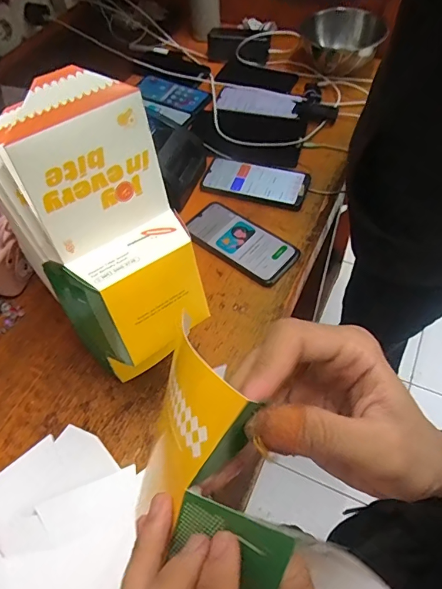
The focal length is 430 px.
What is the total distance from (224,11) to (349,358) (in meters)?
1.131

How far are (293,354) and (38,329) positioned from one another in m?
0.496

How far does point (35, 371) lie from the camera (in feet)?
1.807

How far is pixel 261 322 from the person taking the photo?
0.583m

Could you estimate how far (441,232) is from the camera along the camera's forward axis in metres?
0.565

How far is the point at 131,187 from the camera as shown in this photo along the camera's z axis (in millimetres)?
365

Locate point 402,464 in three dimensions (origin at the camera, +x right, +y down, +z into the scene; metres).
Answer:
(0.071, 0.066, 0.169)

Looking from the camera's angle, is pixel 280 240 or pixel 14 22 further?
pixel 14 22

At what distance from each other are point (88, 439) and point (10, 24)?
3.071ft

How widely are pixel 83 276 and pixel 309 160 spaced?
53.5 centimetres

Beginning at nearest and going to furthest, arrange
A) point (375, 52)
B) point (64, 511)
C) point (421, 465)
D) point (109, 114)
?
point (421, 465)
point (109, 114)
point (64, 511)
point (375, 52)

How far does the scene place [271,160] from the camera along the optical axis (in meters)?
0.765

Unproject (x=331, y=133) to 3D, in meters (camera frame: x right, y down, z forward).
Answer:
(0.202, -0.293, 0.790)

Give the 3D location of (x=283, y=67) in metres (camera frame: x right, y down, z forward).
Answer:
(0.140, -0.511, 0.976)

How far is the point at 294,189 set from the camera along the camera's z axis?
71.5 cm

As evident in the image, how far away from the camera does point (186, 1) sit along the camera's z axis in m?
1.031

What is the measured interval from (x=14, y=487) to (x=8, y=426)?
0.251ft

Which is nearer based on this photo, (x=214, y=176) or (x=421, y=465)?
(x=421, y=465)

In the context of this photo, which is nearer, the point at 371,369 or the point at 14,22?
the point at 371,369

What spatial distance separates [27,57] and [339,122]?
67.8 centimetres

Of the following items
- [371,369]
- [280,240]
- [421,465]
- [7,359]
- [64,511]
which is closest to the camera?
[421,465]

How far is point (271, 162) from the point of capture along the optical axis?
0.764 meters

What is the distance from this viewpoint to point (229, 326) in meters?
0.578
